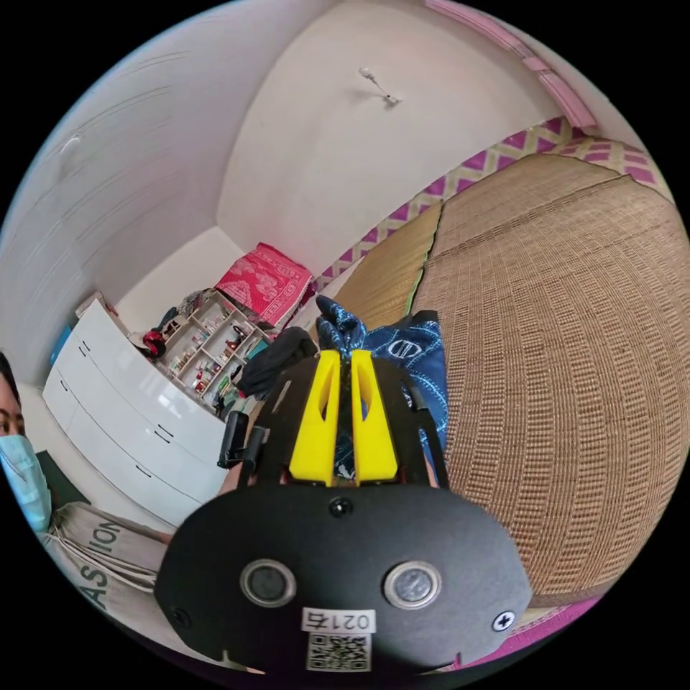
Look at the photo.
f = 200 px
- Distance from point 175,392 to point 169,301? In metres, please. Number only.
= 1.624
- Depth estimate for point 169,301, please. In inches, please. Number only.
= 97.9
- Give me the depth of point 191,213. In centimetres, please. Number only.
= 229.7
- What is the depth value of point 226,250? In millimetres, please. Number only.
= 3133
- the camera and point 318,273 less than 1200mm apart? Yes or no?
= No
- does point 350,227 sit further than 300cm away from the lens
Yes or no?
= No
